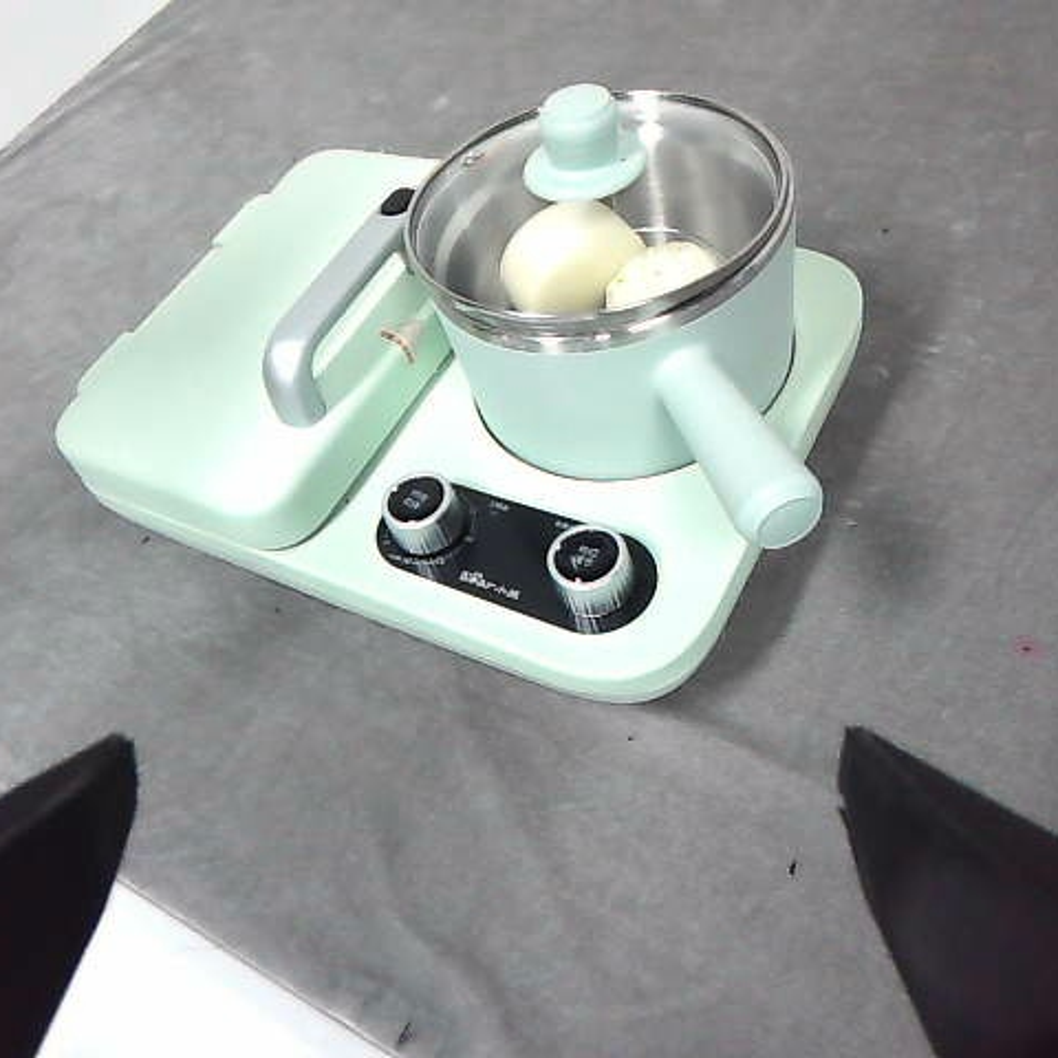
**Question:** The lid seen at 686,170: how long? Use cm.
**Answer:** Looks like 15.3 cm.

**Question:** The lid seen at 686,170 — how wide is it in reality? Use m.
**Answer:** Around 0.094 m across.

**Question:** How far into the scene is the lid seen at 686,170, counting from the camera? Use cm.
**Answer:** Estimated at 43.6 cm.

